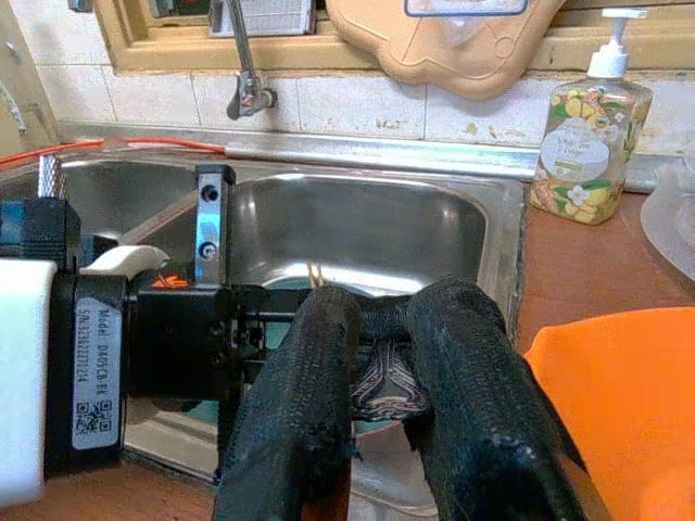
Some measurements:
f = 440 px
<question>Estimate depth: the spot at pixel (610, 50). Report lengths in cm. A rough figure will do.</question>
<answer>38</answer>
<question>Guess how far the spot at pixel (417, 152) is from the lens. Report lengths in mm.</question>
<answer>580</answer>
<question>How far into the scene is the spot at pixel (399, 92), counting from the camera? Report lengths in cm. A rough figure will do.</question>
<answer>58</answer>
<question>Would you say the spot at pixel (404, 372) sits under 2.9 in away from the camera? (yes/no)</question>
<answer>no</answer>
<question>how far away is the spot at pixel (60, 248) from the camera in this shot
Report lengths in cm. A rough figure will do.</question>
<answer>11</answer>
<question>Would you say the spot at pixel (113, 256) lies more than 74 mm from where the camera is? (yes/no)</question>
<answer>yes</answer>
